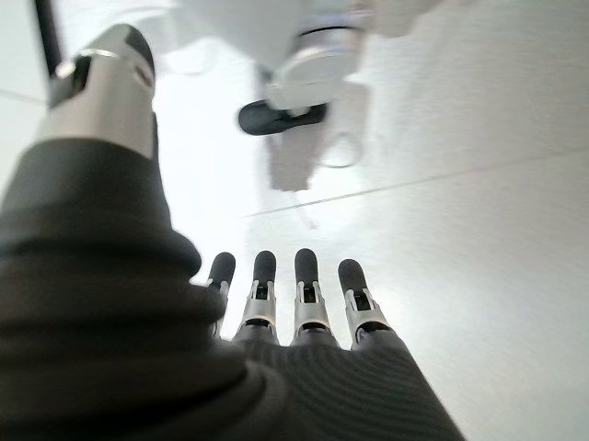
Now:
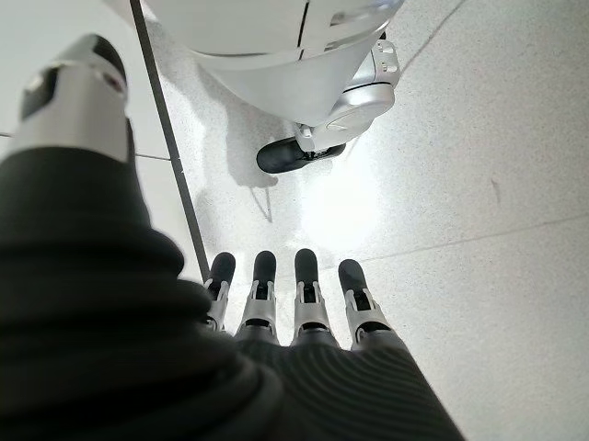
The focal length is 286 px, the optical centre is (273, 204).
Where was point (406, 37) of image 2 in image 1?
out of view
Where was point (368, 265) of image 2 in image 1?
[259, 218]
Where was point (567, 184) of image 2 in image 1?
[452, 136]
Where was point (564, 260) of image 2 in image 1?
[451, 215]
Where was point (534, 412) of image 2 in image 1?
[425, 372]
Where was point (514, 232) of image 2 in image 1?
[399, 186]
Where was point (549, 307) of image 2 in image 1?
[437, 262]
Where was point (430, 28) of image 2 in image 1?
out of view
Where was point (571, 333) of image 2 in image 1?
[462, 291]
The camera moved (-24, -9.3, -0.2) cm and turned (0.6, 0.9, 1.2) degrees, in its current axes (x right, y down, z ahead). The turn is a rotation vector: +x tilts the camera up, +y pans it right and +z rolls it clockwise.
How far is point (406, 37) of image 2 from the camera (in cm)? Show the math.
Match in image 1: out of view, so can't triangulate
Depth ≈ 56.4 cm
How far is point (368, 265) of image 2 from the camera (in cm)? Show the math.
Match in image 1: (259, 218)
Lens distortion: small
Corrected for the turn = (259, 218) rotated by (-0.6, -0.9, -1.2) degrees = (255, 221)
Parallax in x = 255 - 368 = -113 px
Pixels from centre = 255 - 273 = -18 px
Depth = (focal length × move right - pixels from centre × move ahead) / parallax = (286 × (-24) - (-18) × (-0.2)) / (-113) = (-6864 - 3.6) / (-113) = -6867.6 / (-113) = 60.8 cm
